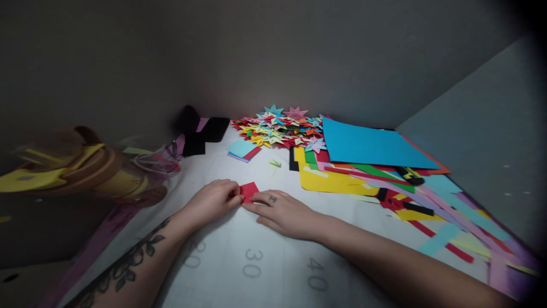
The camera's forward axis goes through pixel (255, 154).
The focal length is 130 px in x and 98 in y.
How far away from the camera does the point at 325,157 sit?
0.387m

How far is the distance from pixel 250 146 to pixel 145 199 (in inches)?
11.33

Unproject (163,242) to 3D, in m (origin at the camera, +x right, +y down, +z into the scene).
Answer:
(-0.127, 0.161, 0.185)

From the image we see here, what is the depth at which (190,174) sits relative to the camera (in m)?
0.345

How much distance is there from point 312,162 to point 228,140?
0.271 meters

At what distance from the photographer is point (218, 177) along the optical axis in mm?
338

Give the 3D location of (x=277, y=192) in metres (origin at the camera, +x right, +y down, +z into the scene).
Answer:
(0.045, 0.109, 0.286)

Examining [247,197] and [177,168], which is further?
[177,168]

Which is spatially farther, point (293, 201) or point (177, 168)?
point (177, 168)

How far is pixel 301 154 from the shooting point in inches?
15.85

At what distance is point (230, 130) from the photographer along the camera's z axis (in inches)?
19.19

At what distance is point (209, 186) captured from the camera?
0.895ft

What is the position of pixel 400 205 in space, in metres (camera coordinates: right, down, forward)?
(0.325, 0.152, 0.303)

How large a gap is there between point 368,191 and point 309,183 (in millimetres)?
140

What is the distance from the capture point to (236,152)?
1.313 feet

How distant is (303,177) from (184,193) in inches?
11.32

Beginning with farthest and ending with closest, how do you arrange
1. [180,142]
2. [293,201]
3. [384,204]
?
[180,142]
[384,204]
[293,201]

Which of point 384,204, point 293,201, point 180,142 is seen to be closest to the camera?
point 293,201

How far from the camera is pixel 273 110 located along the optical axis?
1.557 feet

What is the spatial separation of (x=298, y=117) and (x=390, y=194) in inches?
15.26

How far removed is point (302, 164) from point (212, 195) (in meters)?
0.249

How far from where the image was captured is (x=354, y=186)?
328 millimetres
